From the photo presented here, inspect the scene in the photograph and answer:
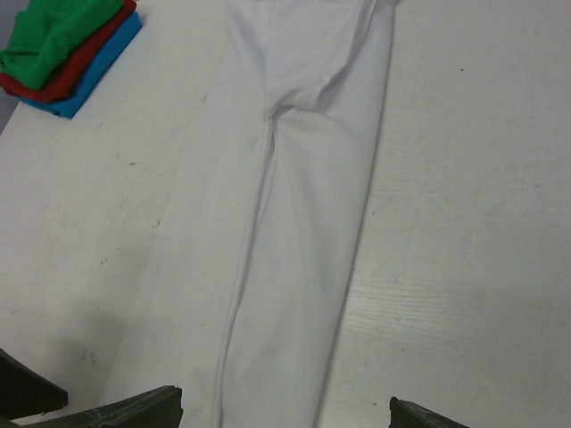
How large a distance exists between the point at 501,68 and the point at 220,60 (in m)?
0.258

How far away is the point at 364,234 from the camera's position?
0.862ft

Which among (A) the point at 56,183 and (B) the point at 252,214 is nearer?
(B) the point at 252,214

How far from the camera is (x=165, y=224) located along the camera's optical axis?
0.339m

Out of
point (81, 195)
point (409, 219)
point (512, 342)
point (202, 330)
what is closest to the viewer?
point (512, 342)

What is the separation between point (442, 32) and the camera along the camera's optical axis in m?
0.279

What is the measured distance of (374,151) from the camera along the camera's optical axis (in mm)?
277

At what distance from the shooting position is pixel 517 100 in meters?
0.244

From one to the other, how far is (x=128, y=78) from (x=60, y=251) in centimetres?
21.6

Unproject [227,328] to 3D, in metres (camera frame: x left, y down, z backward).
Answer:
(0.046, 0.095, -0.287)

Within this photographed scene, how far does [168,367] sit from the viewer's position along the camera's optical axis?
299 millimetres

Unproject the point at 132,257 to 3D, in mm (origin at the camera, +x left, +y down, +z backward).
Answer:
(149, 44, -345)

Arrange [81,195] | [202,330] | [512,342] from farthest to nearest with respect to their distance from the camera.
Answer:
[81,195], [202,330], [512,342]

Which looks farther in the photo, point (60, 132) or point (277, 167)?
point (60, 132)

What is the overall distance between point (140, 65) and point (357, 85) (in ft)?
0.889

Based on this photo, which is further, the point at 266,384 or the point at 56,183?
the point at 56,183

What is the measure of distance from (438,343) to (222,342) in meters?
0.163

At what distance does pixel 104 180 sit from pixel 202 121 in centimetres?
13.5

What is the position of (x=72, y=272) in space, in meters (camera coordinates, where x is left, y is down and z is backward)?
(0.226, 0.064, -0.372)

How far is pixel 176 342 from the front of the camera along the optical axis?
0.302 meters

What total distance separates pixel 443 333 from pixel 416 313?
21 millimetres

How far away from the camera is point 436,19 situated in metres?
0.284

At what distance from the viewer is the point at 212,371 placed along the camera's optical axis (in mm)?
282
